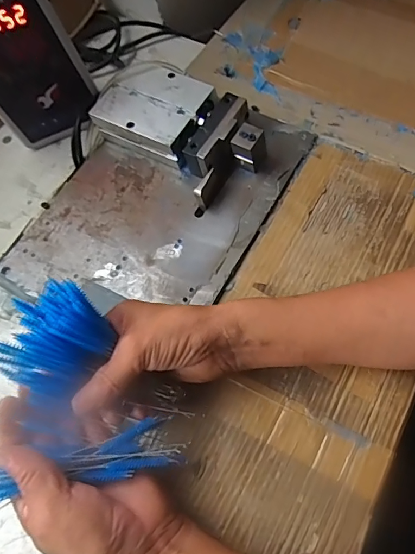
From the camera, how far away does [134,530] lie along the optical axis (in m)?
0.306

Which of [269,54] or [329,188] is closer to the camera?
[329,188]

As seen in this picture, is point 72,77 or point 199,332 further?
point 72,77

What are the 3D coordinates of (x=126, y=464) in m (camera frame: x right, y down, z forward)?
(-0.056, 0.146, 0.338)

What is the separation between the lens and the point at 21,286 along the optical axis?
485 millimetres

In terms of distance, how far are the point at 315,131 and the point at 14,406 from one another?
416 mm

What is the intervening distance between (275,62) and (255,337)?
0.407 m

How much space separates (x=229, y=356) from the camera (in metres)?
0.341

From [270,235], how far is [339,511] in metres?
0.275

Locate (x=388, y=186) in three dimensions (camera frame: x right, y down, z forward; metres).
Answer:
(0.211, -0.102, 0.443)

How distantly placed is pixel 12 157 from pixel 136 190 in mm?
176

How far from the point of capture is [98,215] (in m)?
0.504

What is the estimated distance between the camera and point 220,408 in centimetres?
38.7

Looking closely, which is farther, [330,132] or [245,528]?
[330,132]

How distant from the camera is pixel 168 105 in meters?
0.499

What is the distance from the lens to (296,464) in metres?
0.351

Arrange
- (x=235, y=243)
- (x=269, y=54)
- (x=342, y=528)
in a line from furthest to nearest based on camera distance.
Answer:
(x=269, y=54) → (x=235, y=243) → (x=342, y=528)

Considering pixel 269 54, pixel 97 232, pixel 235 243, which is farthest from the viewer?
pixel 269 54

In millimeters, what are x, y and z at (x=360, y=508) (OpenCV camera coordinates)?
(132, 197, 323)

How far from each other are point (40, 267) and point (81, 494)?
0.836ft

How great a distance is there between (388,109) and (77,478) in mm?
506

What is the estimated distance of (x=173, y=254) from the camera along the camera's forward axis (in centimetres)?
45.9

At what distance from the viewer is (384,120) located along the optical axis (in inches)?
19.14
